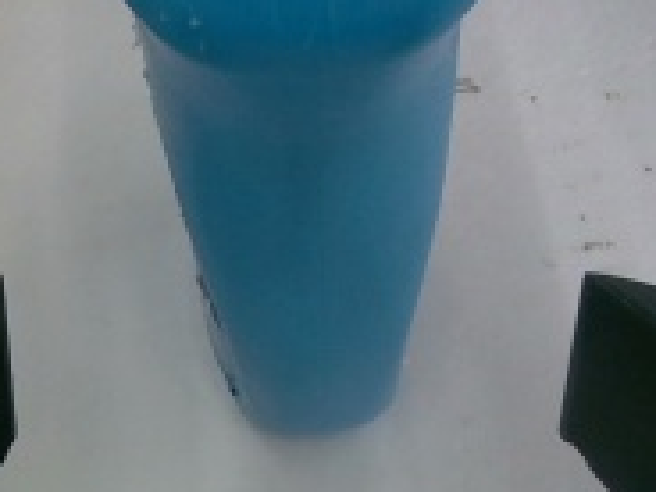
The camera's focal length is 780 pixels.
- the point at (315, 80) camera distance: 82mm.
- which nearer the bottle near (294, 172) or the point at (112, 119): The bottle near (294, 172).
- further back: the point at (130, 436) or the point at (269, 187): The point at (130, 436).
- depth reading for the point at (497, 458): 196mm.
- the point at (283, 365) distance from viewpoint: 145mm.
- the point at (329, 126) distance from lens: 93mm.
